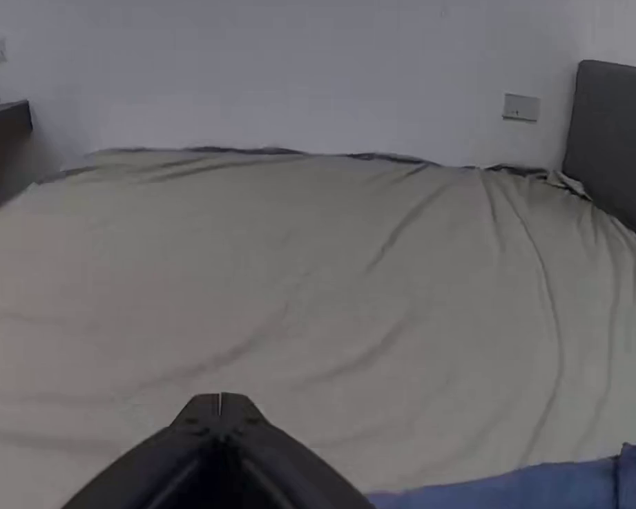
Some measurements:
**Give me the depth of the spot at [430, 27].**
1.26 meters

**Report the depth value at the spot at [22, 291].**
0.55 meters

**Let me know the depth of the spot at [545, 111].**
1.42 meters

